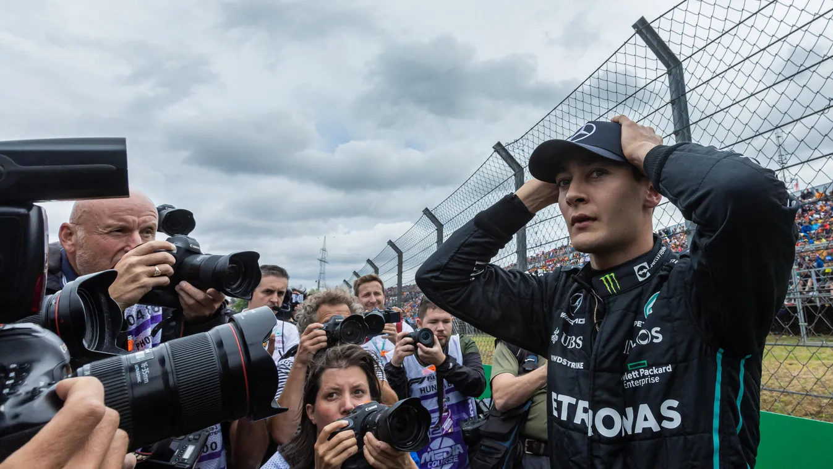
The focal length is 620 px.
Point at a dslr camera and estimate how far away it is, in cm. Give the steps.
Position in the image: (201, 264)
Opposite edges: (156, 230), (254, 290)
Apparent span = sqrt((254 - 156)^2 + (290 - 230)^2) = 115 px
Actual span: about 21.6 cm
Distance = focal length * actual span / apparent span = 620 * 21.6 / 115 = 116.5 cm
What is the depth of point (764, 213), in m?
0.716
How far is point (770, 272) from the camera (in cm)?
73.6
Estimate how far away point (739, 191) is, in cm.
72.2
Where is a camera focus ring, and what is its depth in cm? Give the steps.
Position in the image: (196, 378)
Opposite edges: (190, 336), (203, 425)
Apparent span = sqrt((203 - 190)^2 + (425 - 336)^2) = 90 px
Actual span: about 9.8 cm
Distance = focal length * actual span / apparent span = 620 * 9.8 / 90 = 67.5 cm
